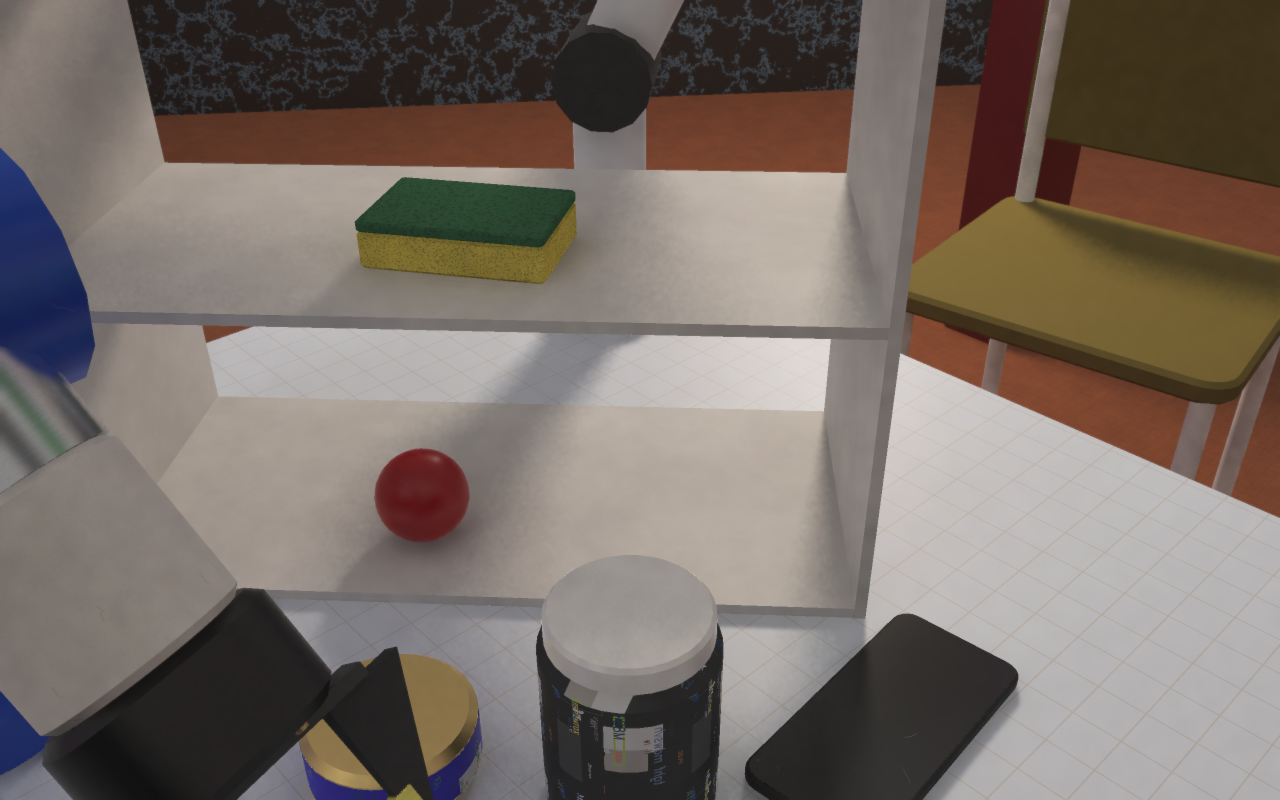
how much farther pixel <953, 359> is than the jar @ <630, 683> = 1.798 m
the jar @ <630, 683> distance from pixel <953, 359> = 1.912 m
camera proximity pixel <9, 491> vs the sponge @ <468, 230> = Pixel <9, 491>
